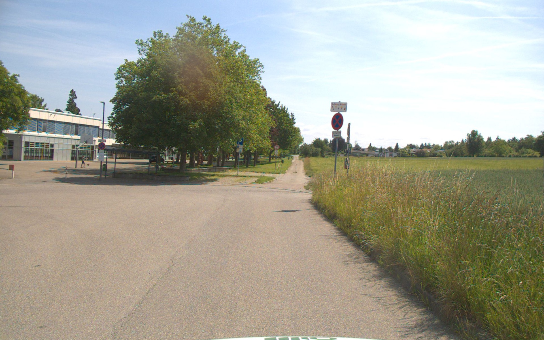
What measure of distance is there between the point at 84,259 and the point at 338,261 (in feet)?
13.4

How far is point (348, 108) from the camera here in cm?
1586

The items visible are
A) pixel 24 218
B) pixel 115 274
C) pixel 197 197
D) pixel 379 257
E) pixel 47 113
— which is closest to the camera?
pixel 115 274

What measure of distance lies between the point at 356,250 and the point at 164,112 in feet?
110

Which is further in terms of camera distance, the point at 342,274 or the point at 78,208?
the point at 78,208

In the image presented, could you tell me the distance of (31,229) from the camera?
1081cm

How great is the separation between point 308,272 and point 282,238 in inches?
121

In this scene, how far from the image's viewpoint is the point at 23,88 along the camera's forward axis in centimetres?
3381

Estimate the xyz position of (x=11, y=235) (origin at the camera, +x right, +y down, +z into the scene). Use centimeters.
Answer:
(-572, 139, 987)

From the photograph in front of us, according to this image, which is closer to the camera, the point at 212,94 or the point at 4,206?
the point at 4,206

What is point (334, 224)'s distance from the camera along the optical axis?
38.8ft

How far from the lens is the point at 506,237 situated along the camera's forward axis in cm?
474

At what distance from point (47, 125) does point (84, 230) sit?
7685 centimetres

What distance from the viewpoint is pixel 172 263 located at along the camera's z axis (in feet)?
23.5

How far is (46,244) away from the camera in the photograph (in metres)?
8.57

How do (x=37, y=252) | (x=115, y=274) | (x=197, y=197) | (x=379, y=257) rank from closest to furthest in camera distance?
(x=115, y=274)
(x=379, y=257)
(x=37, y=252)
(x=197, y=197)

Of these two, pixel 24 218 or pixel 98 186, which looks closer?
pixel 24 218

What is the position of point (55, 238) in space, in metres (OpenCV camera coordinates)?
(-4.55, 1.40, 9.43)

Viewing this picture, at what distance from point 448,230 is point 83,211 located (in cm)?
1230

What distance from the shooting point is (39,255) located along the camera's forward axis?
7639mm

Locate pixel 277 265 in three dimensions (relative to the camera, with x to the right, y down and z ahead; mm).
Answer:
(22, 1421, 6970)

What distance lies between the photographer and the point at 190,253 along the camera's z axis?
7920 millimetres

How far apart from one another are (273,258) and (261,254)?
1.49 feet
